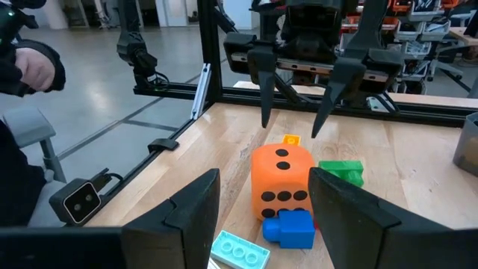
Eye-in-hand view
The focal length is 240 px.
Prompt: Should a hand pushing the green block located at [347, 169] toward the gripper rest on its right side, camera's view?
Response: Yes

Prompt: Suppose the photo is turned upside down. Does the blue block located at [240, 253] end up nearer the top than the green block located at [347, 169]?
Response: Yes

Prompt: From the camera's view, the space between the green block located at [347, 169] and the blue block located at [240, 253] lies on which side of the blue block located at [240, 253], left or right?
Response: Right

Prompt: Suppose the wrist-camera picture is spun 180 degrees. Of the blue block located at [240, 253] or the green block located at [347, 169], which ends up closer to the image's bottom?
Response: The green block

